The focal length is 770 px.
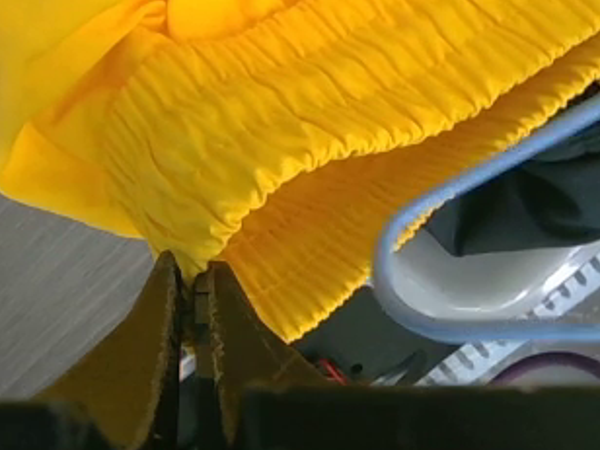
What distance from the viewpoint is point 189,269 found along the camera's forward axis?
13.5 cm

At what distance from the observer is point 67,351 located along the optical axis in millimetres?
393

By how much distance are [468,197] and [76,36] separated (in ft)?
0.649

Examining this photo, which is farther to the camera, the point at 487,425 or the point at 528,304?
the point at 528,304

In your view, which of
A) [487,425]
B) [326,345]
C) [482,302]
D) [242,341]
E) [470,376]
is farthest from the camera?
[470,376]

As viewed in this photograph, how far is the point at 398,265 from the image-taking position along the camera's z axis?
29.1 centimetres

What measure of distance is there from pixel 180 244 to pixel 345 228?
4.5cm

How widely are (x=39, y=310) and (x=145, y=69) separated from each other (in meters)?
0.262

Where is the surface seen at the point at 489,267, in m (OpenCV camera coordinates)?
(0.072, 0.016, 0.307)

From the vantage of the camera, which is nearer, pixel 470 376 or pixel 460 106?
pixel 460 106

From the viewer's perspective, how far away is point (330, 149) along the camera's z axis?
14.2cm

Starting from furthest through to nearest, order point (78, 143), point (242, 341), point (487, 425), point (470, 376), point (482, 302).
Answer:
1. point (470, 376)
2. point (482, 302)
3. point (78, 143)
4. point (242, 341)
5. point (487, 425)

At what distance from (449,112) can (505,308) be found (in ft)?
0.524

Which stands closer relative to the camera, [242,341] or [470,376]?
[242,341]

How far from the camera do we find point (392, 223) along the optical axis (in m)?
0.170

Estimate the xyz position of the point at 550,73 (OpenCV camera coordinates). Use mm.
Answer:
(57, -35, 179)

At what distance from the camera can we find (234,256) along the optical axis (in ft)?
0.544

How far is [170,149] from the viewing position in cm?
14.0

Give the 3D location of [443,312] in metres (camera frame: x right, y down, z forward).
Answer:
(0.053, 0.032, 0.298)

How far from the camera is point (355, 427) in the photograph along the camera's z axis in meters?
0.035

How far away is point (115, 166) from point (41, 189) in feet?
0.073

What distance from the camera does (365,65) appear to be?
158 mm

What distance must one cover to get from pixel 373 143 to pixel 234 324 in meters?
0.056
